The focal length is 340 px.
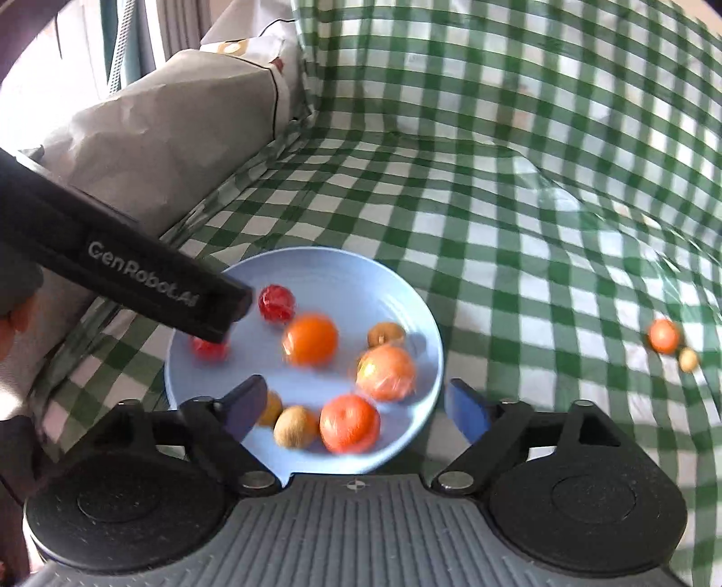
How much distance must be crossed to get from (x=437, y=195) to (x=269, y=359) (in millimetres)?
285

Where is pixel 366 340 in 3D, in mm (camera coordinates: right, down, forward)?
(6, 28, 255)

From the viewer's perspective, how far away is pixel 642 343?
25.5 centimetres

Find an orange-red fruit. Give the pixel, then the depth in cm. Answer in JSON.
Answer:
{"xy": [350, 422], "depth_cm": 18.9}

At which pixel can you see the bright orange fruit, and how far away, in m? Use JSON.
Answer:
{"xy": [312, 346], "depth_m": 0.227}

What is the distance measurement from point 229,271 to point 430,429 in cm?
20.1

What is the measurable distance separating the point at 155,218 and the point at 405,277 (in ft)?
0.868

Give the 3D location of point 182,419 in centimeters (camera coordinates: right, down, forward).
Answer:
(-4.7, 3.1, 7.9)

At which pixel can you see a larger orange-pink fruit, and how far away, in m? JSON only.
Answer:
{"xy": [386, 373], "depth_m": 0.209}

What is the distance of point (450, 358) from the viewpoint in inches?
10.01

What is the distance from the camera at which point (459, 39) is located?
0.384 m

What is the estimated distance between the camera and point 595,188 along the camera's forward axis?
1.387 ft

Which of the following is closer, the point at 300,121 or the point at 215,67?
the point at 215,67

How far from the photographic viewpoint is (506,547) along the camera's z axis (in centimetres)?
3.9

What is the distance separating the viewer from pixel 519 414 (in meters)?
0.084

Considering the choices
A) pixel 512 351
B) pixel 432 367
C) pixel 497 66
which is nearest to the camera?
pixel 432 367

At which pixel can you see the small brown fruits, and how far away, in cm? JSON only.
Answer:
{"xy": [296, 427], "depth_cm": 18.9}

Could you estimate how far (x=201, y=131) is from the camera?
0.324m

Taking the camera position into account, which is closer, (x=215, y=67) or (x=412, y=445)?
(x=412, y=445)

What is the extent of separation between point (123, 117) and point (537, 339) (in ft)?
1.507

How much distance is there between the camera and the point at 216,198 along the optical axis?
370mm
